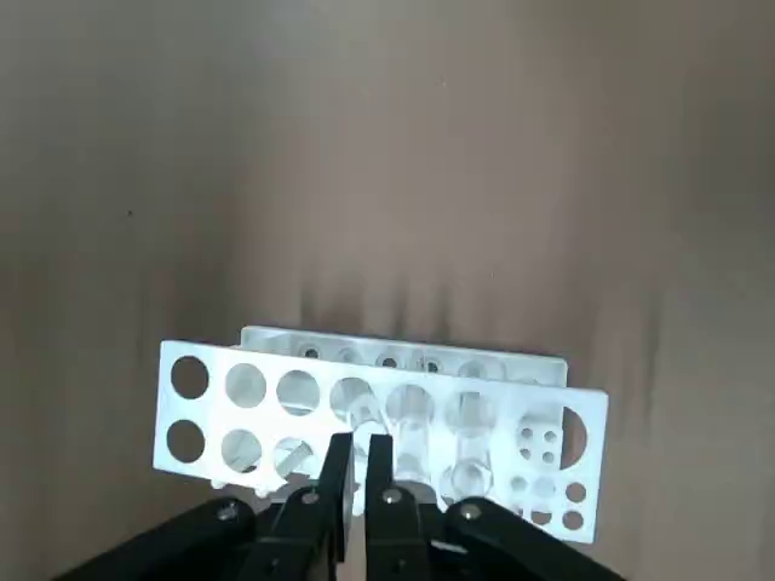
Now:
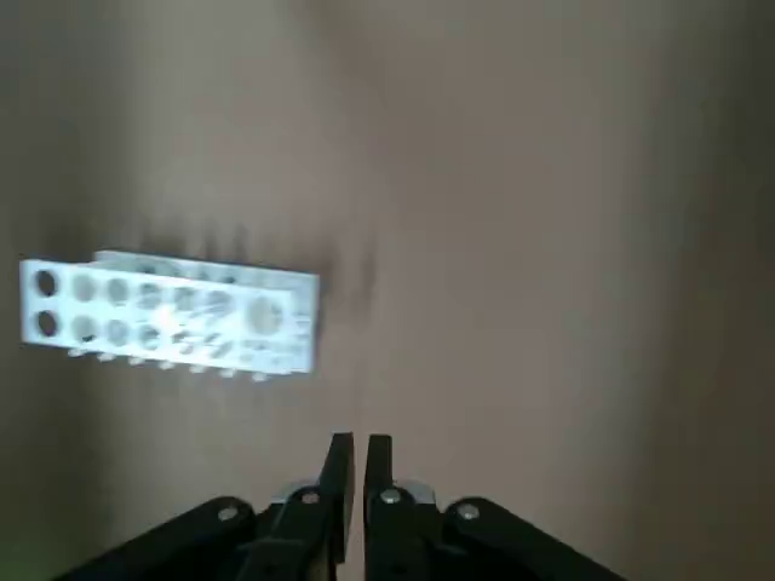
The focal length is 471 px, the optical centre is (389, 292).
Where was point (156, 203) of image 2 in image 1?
[325, 259]
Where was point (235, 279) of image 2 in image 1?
[438, 365]
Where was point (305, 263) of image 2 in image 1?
[546, 341]
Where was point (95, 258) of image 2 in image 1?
[241, 338]
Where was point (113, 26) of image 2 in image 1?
[282, 33]
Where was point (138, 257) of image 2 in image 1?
[295, 334]
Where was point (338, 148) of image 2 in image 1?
[595, 170]
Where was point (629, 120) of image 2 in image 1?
out of view
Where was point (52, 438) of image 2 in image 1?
out of view
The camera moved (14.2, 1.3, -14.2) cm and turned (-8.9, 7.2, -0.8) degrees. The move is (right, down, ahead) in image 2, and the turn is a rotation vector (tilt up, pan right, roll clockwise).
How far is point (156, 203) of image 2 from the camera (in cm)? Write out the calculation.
In image 1: (325, 259)
Lens distortion: small
With the camera's turn undone = (325, 259) rotated by (8.9, -7.2, 0.8) degrees = (262, 181)
Parallax in x = 262 − 156 = 106 px
Pixels from centre = 262 − 389 = -127 px
Depth = (focal length × move right − pixels from centre × move ahead) / parallax = (471 × 14.2 − (-127) × (-14.2)) / 106 = (6688.2 − 1803.4) / 106 = 4884.8 / 106 = 46.1 cm
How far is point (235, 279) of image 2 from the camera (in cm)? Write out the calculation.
In image 1: (438, 365)
Lens distortion: small
With the camera's turn undone = (438, 365) rotated by (8.9, -7.2, 0.8) degrees = (378, 291)
Parallax in x = 378 − 235 = 143 px
Pixels from centre = 378 − 389 = -11 px
Depth = (focal length × move right − pixels from centre × move ahead) / parallax = (471 × 14.2 − (-11) × (-14.2)) / 143 = (6688.2 − 156.2) / 143 = 6532 / 143 = 45.7 cm
